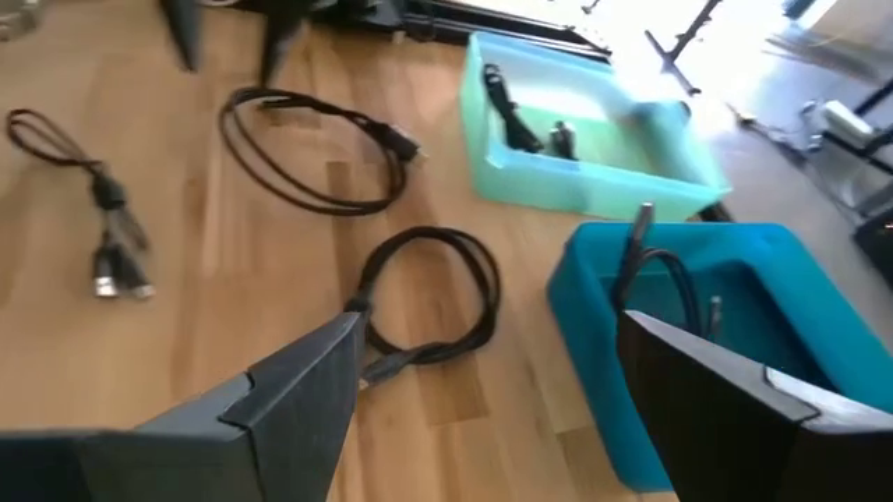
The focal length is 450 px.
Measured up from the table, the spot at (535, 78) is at 3.5 centimeters.
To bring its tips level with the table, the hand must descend 19.3 centimeters.
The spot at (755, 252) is 3.7 centimeters above the table.
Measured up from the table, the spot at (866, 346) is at 5.8 centimeters.
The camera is 28.3 centimeters above the table.
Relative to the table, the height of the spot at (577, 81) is 3.8 centimeters.
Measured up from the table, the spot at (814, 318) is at 3.7 centimeters.
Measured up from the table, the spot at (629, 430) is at 3.5 centimeters.
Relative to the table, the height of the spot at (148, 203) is 0.0 centimeters.
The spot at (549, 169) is 5.8 centimeters above the table.
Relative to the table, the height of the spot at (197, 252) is 0.0 centimeters.
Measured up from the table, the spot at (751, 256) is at 3.1 centimeters.
